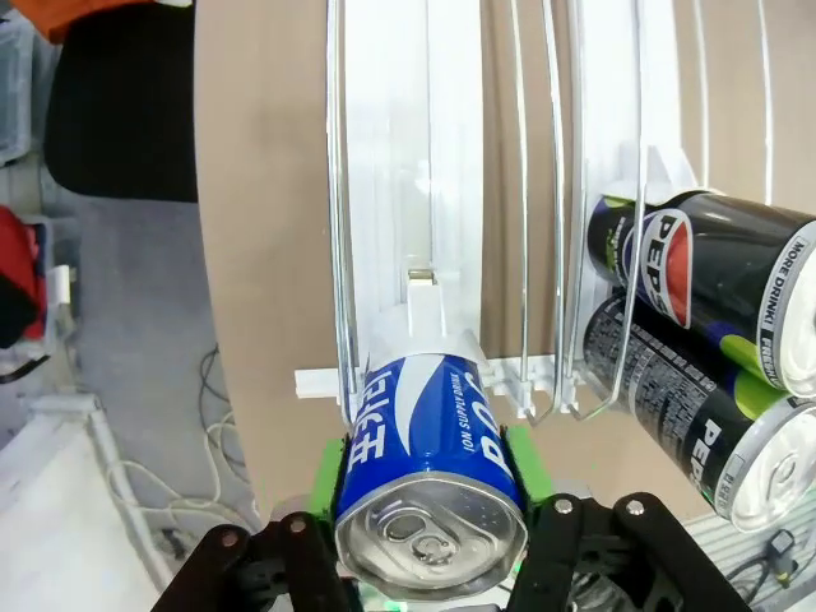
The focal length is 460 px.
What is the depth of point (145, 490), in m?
1.311
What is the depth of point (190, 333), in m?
1.160
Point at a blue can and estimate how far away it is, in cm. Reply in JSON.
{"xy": [429, 528], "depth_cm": 11.5}
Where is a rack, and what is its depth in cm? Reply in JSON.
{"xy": [406, 172], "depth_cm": 21.4}
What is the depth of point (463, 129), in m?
0.208
